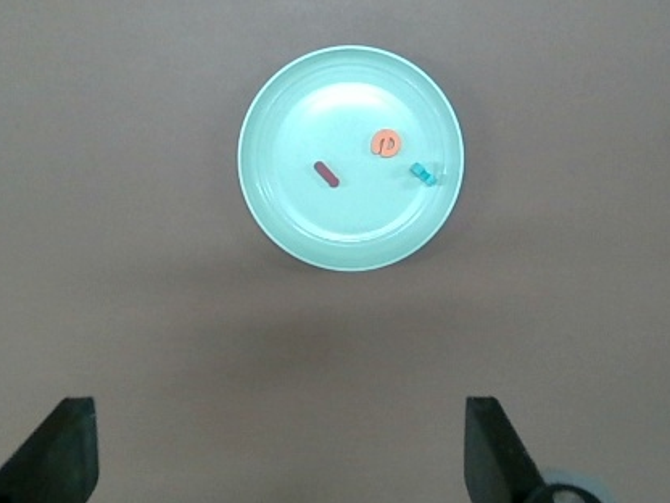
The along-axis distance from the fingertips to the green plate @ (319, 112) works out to 0.403 m.
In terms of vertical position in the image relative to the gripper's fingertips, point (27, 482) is further down.
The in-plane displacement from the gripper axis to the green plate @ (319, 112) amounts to 0.007 m to the right and 0.083 m up.
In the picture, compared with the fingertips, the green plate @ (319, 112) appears higher.
